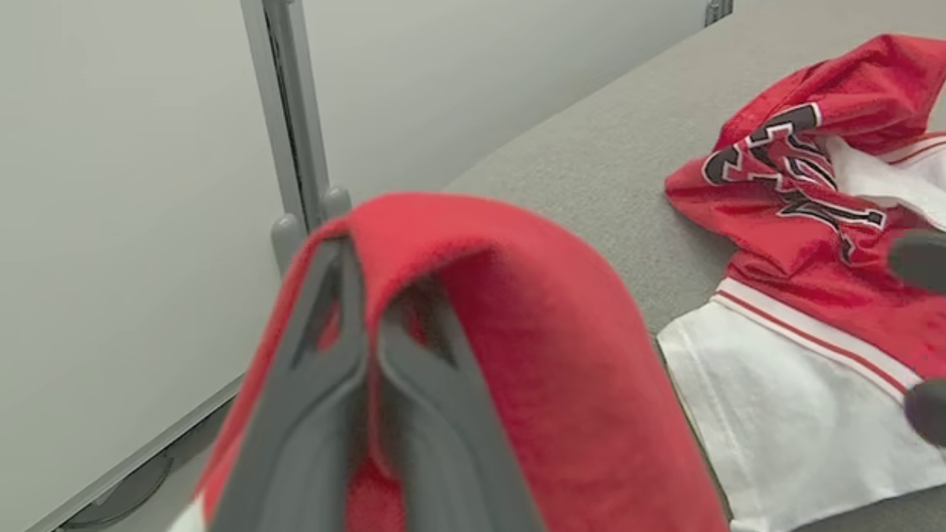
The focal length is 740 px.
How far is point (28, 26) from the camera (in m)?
0.591
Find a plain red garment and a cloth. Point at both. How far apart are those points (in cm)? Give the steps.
Plain red garment: pixel (753, 192), depth: about 47.7 cm
Cloth: pixel (814, 337), depth: about 40.8 cm
Offset in the image plane: about 8.1 cm
Depth offset = 47.7 - 40.8 = 6.9 cm
Straight-line distance = sqrt(offset in the image plane^2 + depth offset^2) = sqrt(8.1^2 + 6.9^2) = 10.6 cm
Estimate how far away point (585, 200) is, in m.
0.566
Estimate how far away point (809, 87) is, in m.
0.471
